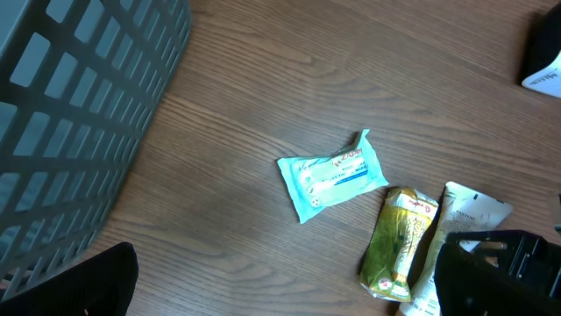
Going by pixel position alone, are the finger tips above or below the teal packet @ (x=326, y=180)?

below

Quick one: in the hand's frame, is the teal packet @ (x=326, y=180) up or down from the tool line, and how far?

10.6 centimeters down

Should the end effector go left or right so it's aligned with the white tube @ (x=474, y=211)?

right

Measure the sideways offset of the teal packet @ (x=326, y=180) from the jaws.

5.5 centimeters to the right

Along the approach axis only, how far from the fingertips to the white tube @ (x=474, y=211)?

22.6 centimeters

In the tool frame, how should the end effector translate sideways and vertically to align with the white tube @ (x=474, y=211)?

24.9 centimeters to the right and 14.9 centimeters down

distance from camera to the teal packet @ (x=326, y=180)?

35.0 centimeters

